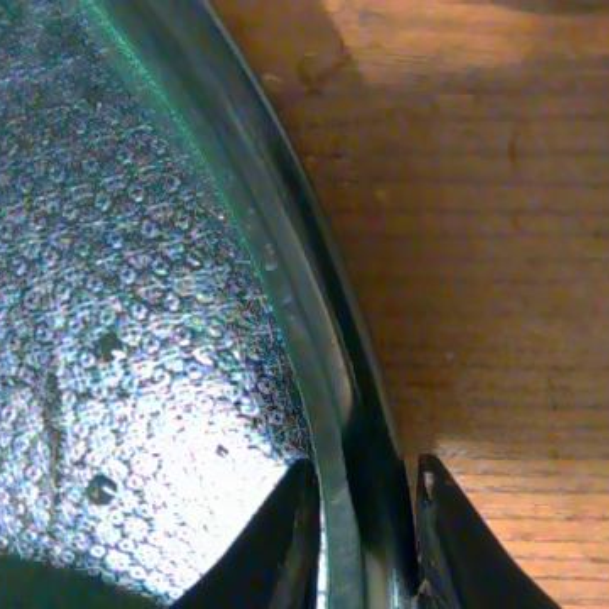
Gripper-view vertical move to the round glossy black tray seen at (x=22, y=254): up
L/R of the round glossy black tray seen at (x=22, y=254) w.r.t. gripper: left
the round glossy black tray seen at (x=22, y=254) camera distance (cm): 9.8
